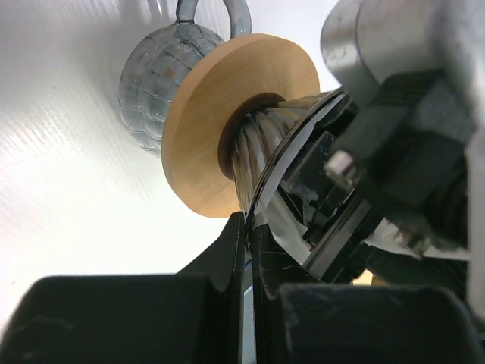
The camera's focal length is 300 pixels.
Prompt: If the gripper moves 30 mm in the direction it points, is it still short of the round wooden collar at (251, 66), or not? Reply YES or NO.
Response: YES

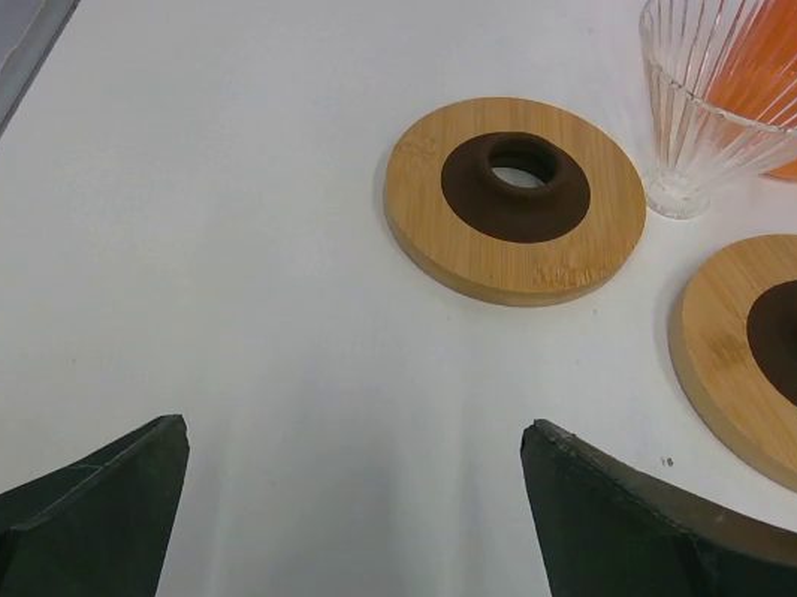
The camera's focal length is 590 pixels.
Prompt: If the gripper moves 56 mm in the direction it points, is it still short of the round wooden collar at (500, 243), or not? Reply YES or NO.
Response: YES

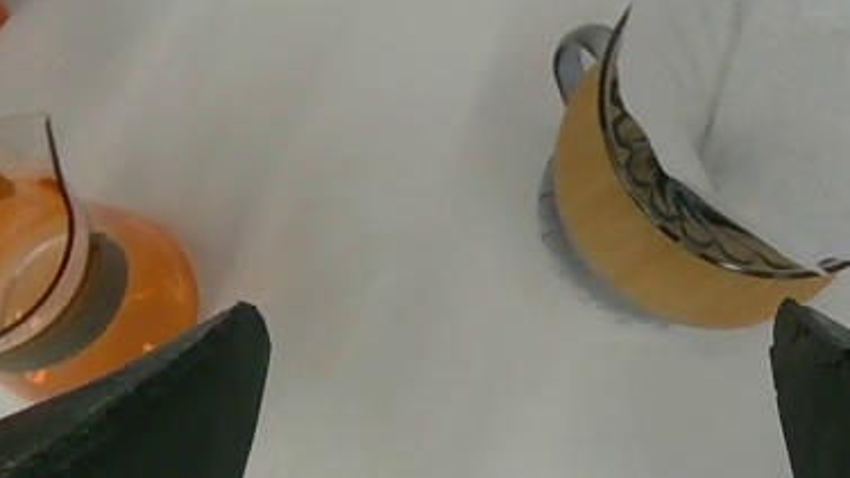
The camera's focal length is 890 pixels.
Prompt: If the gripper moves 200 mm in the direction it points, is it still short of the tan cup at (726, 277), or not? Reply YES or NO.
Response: NO

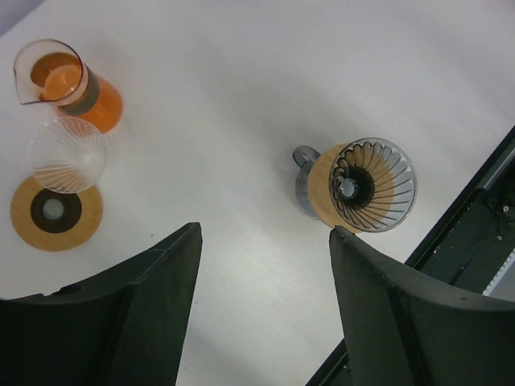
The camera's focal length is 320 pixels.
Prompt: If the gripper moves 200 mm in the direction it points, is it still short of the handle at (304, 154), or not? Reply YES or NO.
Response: YES

